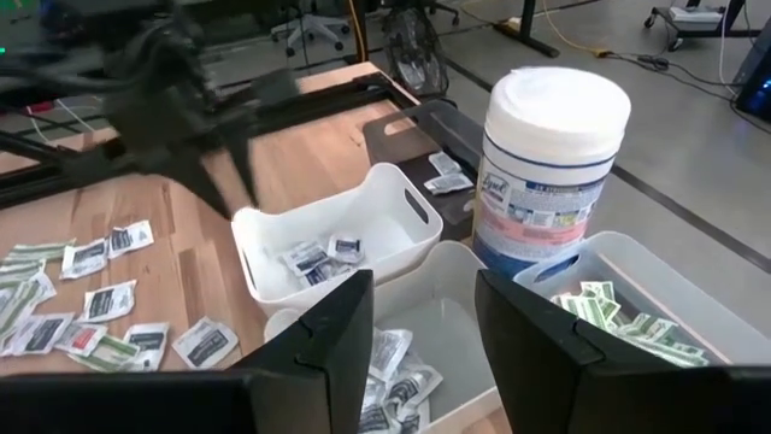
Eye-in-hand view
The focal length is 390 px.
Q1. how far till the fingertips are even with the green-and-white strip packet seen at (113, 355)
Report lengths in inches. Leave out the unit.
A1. 8.5

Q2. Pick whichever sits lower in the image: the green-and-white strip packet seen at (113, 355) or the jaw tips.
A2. the green-and-white strip packet seen at (113, 355)

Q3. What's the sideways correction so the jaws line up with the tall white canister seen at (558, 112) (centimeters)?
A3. 10.9 to the right

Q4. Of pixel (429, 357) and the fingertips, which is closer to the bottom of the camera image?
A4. pixel (429, 357)

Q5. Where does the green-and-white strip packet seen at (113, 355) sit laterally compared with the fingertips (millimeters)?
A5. 290 to the left

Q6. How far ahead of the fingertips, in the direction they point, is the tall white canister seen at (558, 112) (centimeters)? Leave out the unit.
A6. 19.4

